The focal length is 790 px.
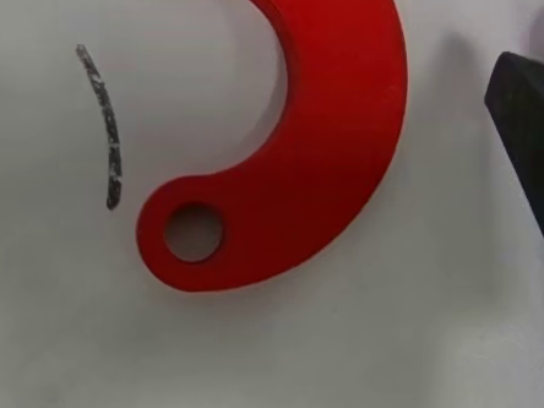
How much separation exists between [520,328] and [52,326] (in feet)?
0.263

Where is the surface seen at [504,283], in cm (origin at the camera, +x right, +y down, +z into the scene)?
(3.9, 1.3, 14.7)

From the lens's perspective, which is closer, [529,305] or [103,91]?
[103,91]

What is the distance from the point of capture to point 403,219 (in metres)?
0.142

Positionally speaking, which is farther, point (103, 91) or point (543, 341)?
point (543, 341)

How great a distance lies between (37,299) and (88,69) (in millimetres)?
39

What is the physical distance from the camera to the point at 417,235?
0.143m

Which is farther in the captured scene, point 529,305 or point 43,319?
point 529,305

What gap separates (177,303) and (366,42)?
0.053 metres

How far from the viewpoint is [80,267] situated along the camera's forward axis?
12.8cm

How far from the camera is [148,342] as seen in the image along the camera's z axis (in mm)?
132

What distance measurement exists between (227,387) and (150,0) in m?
0.066

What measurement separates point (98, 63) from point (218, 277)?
40mm

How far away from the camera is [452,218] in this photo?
14.4 cm

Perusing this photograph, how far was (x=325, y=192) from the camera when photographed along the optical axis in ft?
0.427

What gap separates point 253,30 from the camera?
13.3 centimetres

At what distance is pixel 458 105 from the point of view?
0.144 meters

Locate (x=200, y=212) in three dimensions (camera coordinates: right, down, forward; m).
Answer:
(-0.012, 0.001, 0.130)

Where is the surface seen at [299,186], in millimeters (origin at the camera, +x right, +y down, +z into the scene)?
(4, -3, 129)

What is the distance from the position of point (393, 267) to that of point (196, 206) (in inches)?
1.42

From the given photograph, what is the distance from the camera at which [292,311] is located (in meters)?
0.138
